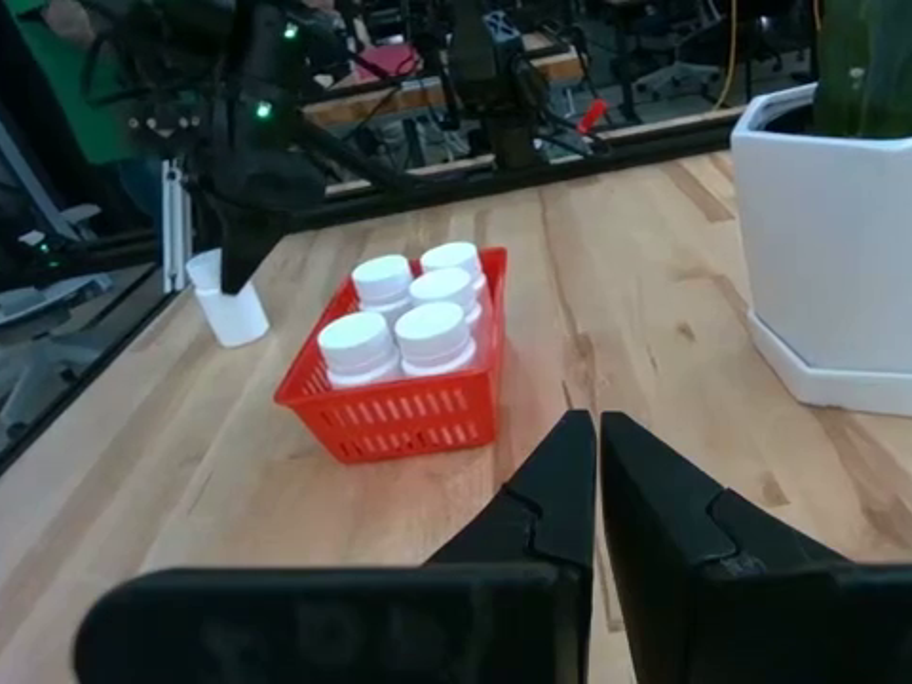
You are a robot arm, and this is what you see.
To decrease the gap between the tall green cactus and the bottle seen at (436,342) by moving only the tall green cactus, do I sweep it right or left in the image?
left
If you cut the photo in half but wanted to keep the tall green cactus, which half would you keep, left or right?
right
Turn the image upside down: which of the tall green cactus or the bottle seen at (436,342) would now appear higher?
the bottle
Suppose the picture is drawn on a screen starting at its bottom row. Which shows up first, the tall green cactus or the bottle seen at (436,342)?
the bottle
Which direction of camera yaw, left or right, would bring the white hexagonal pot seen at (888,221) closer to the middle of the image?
right
